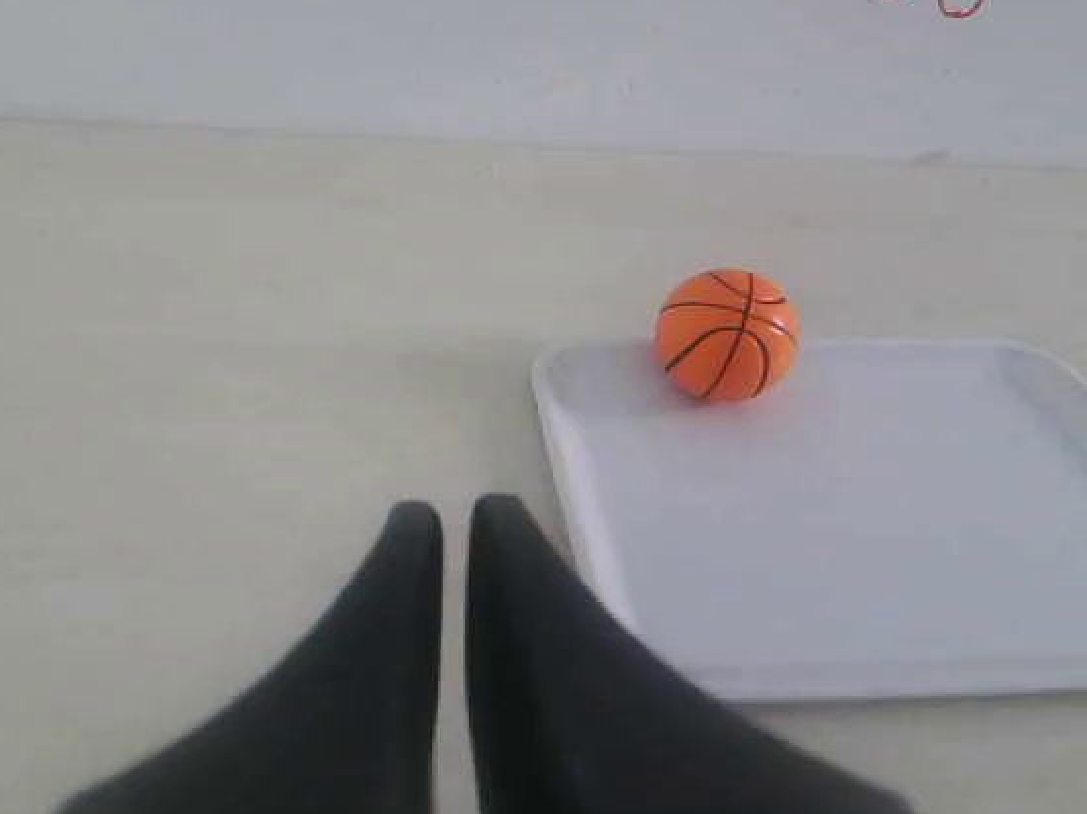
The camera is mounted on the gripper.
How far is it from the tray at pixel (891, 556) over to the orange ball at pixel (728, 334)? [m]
0.106
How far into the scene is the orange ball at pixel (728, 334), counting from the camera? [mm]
409
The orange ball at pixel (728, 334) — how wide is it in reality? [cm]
6.1
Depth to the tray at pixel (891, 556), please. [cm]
37.1
